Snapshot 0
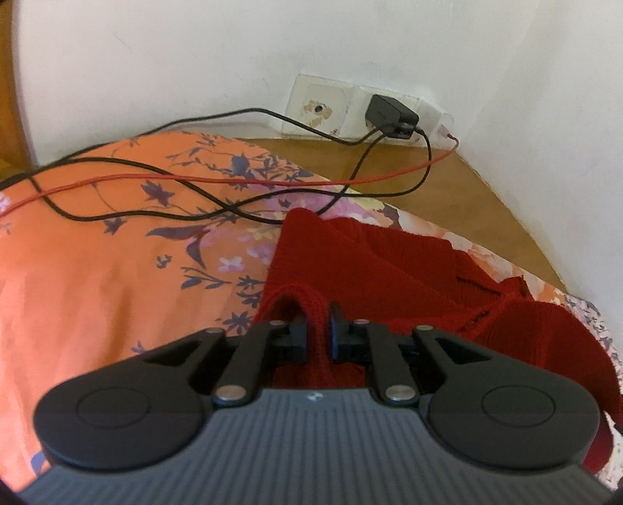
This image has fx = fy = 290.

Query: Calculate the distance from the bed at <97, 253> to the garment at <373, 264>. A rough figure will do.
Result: around 9 in
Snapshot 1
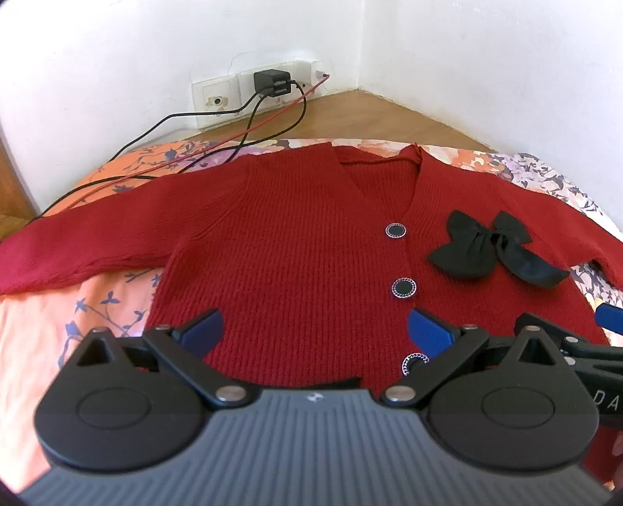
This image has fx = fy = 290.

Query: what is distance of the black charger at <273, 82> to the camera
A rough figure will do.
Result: around 17 in
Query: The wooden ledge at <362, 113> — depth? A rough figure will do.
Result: around 22 in
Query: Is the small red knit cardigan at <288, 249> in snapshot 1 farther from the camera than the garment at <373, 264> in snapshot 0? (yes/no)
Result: yes
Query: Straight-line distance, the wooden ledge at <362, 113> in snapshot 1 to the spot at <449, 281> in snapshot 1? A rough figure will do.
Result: around 17 in
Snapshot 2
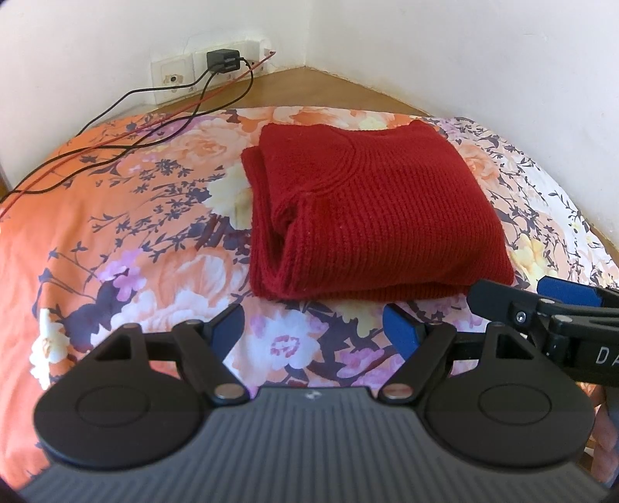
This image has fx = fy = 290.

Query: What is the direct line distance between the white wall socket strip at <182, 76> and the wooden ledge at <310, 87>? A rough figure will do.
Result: around 11 in
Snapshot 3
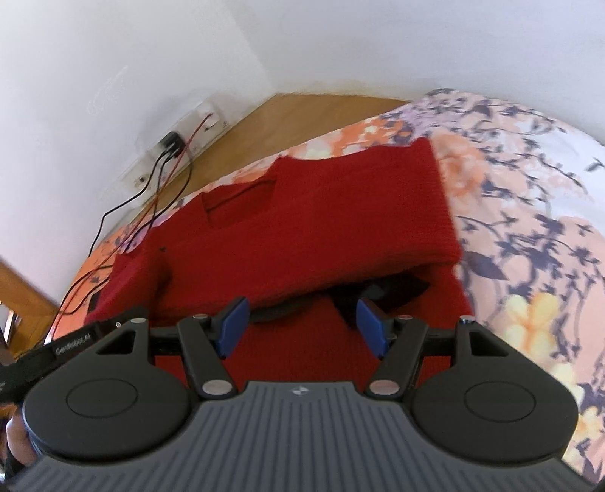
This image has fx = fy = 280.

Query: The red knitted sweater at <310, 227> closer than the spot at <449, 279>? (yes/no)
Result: no
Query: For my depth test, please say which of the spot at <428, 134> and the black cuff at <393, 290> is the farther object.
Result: the spot at <428, 134>
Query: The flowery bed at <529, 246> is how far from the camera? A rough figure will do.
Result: around 7 in
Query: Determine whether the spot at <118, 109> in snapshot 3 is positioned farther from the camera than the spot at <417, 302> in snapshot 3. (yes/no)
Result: yes
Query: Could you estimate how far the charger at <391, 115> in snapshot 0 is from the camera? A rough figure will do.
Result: around 14 in
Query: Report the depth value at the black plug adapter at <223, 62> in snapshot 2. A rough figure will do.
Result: around 17 in
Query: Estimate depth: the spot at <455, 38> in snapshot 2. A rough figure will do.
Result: around 16 in
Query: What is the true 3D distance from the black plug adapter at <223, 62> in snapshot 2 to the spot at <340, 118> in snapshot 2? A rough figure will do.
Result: around 10 in
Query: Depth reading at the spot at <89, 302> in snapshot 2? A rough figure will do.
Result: around 8 in
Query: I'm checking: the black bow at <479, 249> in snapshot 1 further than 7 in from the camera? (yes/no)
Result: yes
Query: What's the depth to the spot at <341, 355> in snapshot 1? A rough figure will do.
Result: around 8 in
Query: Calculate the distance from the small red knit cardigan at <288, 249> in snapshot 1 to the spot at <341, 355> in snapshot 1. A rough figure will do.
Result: around 4 in
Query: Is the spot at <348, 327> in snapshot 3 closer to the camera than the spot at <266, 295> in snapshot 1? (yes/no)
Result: yes
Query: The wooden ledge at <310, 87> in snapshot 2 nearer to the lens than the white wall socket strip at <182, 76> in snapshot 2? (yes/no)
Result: no
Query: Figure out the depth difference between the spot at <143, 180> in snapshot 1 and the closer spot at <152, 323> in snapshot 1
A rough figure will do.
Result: around 6 in
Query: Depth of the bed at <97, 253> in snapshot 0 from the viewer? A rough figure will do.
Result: around 7 in
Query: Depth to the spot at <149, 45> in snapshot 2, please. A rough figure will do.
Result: around 14 in
